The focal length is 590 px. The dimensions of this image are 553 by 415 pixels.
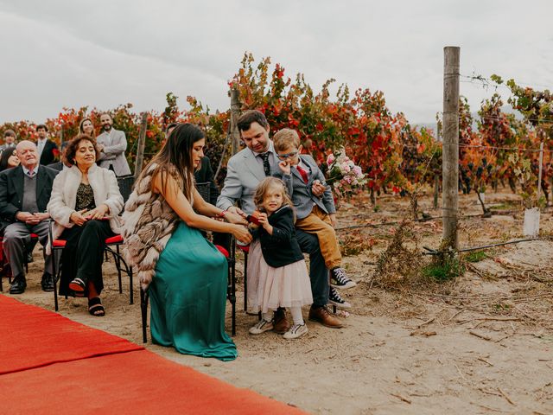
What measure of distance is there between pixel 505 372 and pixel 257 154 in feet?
7.71

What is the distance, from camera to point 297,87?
26.4 ft

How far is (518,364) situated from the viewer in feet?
11.7

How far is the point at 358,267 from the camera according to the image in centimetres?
634

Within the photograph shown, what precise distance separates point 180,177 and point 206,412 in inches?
71.8

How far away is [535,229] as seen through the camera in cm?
762

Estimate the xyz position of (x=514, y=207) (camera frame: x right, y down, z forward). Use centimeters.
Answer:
(474, 1, 1168)

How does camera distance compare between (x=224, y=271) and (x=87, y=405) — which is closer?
(x=87, y=405)

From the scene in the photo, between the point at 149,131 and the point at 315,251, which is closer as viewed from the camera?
the point at 315,251

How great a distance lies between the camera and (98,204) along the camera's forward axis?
517 centimetres

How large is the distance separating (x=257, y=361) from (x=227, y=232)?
2.98 ft

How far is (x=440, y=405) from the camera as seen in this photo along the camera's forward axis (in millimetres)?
2939

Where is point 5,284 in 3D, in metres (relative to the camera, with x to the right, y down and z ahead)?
(-2.78, 0.78, 6.02)

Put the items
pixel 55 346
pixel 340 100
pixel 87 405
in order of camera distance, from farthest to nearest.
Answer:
pixel 340 100, pixel 55 346, pixel 87 405

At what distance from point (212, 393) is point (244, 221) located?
4.99 feet

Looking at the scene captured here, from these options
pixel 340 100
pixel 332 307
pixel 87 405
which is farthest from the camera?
pixel 340 100

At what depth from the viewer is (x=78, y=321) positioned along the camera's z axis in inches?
178

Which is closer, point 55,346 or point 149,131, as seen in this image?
point 55,346

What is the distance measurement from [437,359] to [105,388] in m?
1.98

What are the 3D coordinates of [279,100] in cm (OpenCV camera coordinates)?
(4, -143, 788)

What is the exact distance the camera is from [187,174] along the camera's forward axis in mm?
4141

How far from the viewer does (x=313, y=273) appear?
440cm

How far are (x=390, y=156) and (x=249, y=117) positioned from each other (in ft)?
25.0
